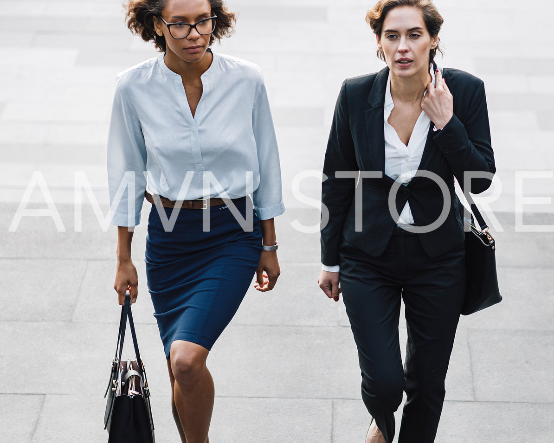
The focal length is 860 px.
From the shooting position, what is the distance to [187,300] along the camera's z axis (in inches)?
137

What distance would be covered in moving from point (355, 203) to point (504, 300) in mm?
1948

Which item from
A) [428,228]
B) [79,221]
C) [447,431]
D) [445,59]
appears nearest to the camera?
[428,228]

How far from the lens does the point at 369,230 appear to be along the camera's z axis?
11.0ft

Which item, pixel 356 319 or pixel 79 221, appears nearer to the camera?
pixel 356 319

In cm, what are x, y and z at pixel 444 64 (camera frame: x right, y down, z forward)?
(157, -147, 804)

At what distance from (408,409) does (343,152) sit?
1.09 meters

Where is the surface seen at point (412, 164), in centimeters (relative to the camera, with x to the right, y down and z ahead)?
(52, -22, 328)

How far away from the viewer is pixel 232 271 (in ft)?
11.5

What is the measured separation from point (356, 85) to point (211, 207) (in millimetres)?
763

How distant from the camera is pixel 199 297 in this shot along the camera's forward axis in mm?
3433

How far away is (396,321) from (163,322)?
3.13 feet

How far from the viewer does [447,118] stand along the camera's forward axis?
3.14m

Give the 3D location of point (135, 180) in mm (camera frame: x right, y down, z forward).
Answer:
(-582, -170, 3546)

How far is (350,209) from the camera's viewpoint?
137 inches

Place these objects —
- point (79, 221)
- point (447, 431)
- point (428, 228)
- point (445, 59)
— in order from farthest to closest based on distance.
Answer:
point (445, 59)
point (79, 221)
point (447, 431)
point (428, 228)

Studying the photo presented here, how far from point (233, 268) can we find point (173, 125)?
626 millimetres

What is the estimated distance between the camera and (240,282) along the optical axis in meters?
3.52

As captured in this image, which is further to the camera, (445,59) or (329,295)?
(445,59)

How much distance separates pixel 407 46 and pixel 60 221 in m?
3.38

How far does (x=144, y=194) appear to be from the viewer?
3594mm

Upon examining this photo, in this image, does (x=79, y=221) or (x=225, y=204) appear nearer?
(x=225, y=204)

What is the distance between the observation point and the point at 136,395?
135 inches
